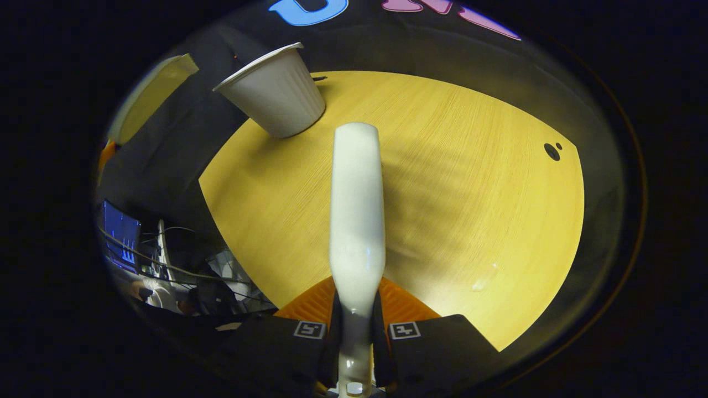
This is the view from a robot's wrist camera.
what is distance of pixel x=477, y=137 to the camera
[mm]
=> 171 millimetres
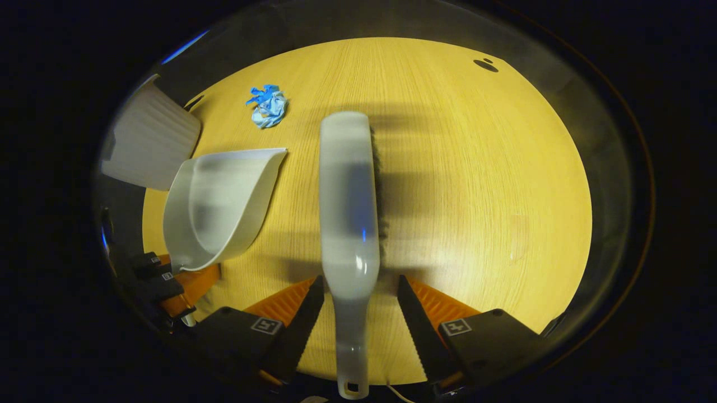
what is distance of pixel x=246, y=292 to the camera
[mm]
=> 165 millimetres
